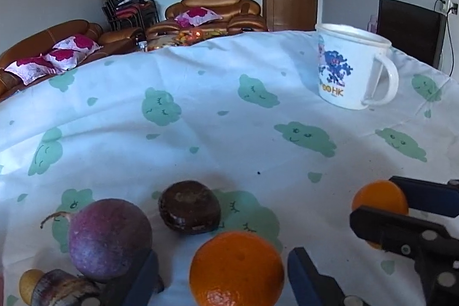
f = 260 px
[INFO] true width of the dark wrinkled fruit at (189,208): 3.8 cm
[INFO] the dark wrinkled fruit at (189,208) z-depth: 15.6 cm
[INFO] more remote of the small yellow fruit at (30,278) and the white mug at (352,55): The white mug
